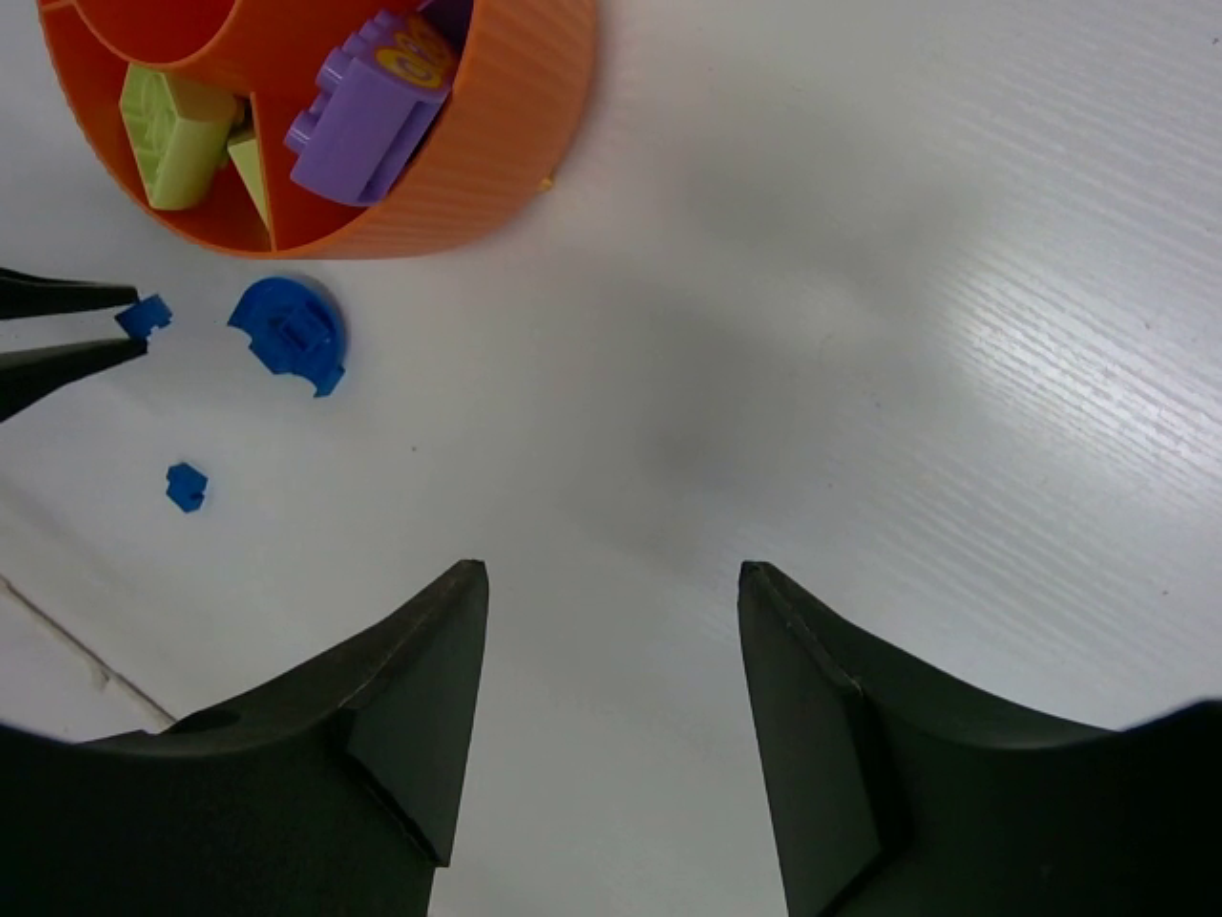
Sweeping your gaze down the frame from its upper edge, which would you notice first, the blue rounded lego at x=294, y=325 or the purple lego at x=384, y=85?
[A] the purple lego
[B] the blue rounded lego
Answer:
[A] the purple lego
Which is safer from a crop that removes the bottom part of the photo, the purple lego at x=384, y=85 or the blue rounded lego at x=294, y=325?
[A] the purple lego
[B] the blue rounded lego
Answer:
[A] the purple lego
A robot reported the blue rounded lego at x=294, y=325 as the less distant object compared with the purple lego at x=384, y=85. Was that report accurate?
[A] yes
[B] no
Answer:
[B] no
